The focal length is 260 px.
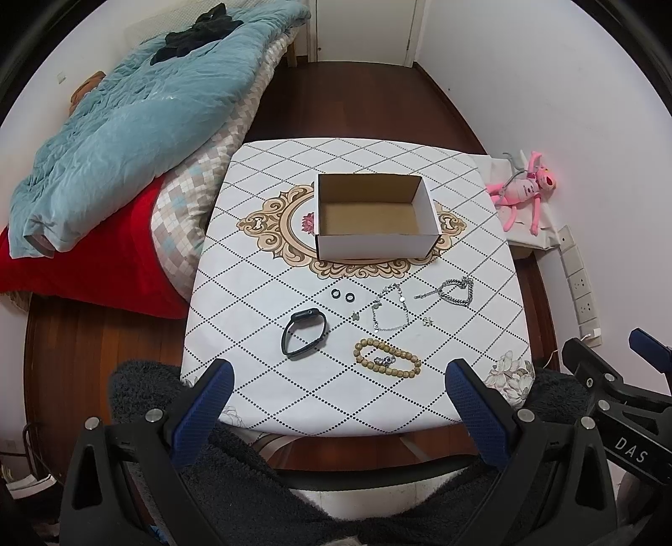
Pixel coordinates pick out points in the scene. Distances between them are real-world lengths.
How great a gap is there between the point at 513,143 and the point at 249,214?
1157mm

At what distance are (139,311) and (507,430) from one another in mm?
796

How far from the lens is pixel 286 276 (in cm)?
39.1

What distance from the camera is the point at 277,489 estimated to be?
24.4cm

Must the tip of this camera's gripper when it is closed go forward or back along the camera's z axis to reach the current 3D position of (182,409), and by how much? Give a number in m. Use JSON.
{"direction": "back", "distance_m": 0.061}

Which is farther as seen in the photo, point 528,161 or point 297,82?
point 297,82

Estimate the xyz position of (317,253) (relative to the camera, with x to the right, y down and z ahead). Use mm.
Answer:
(-31, -48, 387)

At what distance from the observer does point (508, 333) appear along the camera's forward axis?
36.3cm

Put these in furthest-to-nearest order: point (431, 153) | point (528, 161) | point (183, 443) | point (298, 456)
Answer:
point (528, 161)
point (298, 456)
point (431, 153)
point (183, 443)

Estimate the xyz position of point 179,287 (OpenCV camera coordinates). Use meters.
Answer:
(-0.328, 0.004, 0.462)

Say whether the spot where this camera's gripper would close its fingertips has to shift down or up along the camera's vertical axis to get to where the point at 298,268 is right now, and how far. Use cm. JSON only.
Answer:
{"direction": "up", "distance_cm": 6.2}

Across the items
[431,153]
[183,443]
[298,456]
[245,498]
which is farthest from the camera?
[298,456]

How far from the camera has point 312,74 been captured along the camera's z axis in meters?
1.514

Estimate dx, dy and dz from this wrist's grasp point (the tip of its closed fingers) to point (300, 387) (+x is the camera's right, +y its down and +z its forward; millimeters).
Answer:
(-51, 105, 201)

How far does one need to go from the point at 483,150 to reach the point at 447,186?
992 mm

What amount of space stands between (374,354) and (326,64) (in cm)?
235.7

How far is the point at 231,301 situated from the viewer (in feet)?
1.223

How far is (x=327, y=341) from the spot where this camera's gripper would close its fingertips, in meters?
0.231

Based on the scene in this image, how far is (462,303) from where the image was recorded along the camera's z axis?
38.0cm

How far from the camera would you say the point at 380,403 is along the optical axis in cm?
32.6

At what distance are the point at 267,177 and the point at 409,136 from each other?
1.100 m

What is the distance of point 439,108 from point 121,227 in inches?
73.85

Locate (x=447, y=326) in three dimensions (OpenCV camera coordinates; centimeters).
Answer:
(16.9, 6.4, 36.9)

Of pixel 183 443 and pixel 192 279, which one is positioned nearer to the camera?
pixel 183 443

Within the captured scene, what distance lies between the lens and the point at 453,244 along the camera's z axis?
424 millimetres

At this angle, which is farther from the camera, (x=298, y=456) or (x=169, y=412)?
(x=298, y=456)

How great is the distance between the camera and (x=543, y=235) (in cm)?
74.3
